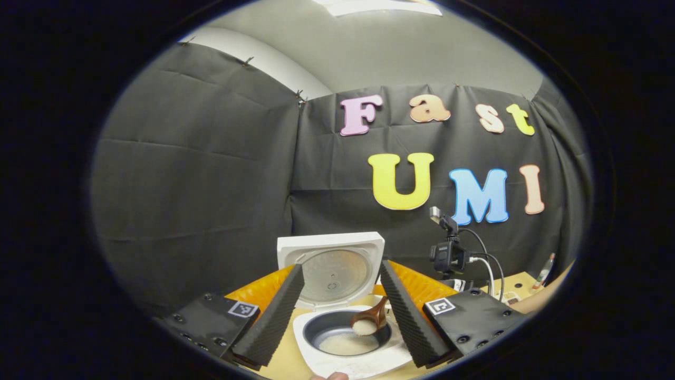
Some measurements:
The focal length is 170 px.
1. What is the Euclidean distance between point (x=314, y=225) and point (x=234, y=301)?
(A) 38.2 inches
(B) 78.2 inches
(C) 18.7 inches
(A)
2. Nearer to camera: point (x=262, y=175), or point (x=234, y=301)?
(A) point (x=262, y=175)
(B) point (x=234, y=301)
(B)
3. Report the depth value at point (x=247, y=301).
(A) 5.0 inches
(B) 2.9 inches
(B)
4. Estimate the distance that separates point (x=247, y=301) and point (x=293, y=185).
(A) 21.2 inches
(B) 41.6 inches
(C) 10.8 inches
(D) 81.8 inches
(B)
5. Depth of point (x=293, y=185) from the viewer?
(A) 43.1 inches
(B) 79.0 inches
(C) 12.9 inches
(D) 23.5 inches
(A)
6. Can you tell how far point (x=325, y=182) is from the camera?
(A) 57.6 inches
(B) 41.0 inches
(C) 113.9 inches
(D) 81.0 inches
(B)
